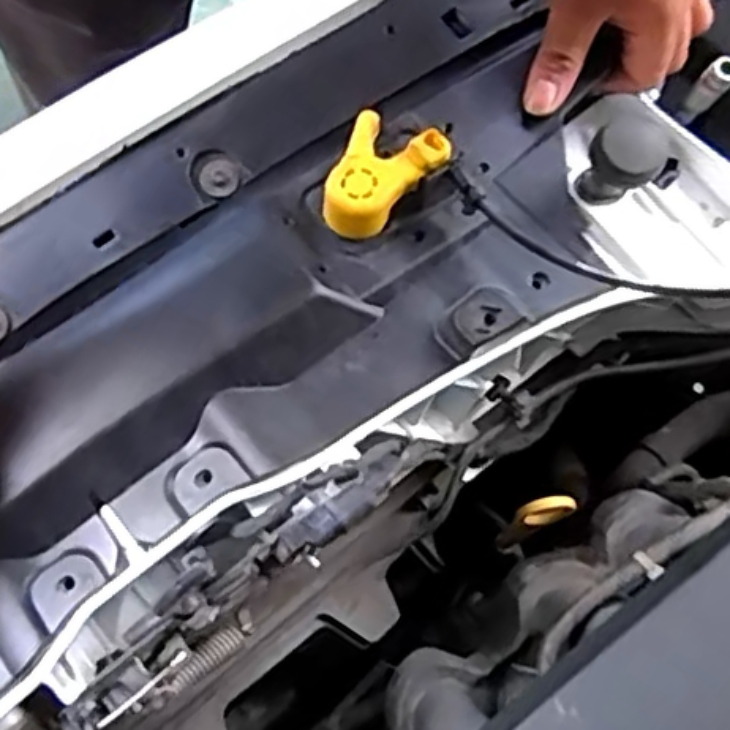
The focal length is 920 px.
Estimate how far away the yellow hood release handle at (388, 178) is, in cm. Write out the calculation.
Endpoints: (421, 130), (367, 239)
Real size ≈ 6.5 cm
Size in pixels = √((421 - 367)² + (239 - 130)²) = 122 px
Depth = focal length · real size / size in pixels = 920 · 6.5 / 122 = 49.0 cm
